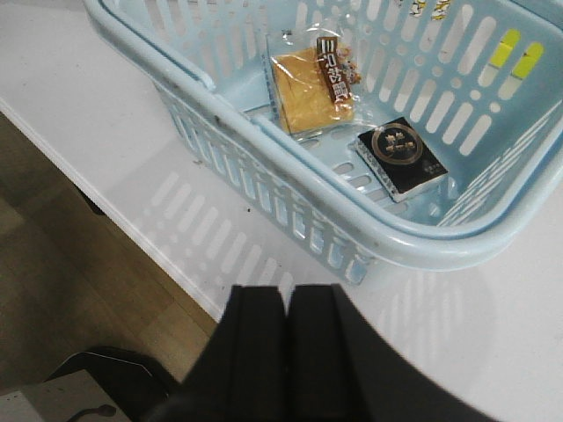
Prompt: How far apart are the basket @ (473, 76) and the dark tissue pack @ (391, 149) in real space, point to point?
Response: 9.1 centimetres

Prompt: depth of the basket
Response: 35.7 centimetres

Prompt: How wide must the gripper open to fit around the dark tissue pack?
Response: 7.5 centimetres

